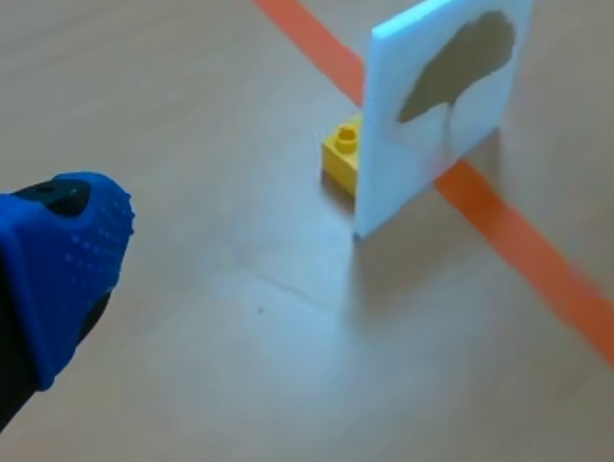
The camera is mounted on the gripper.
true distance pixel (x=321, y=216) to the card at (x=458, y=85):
77 millimetres
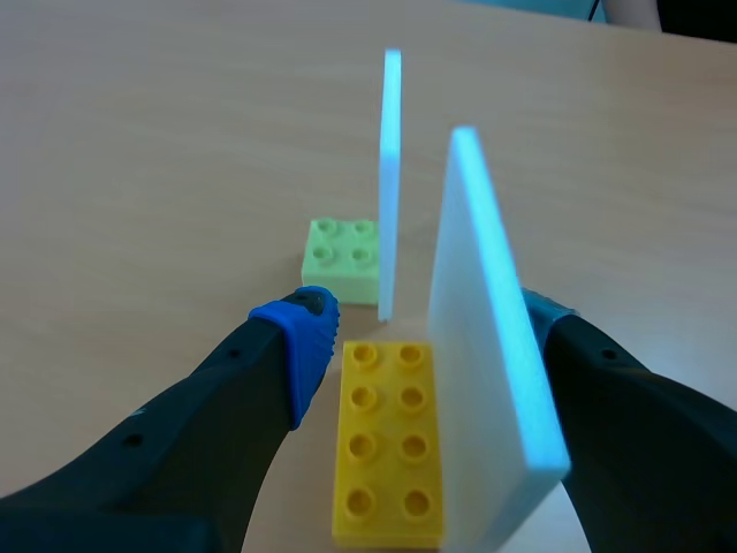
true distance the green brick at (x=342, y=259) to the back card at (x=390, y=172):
67 millimetres
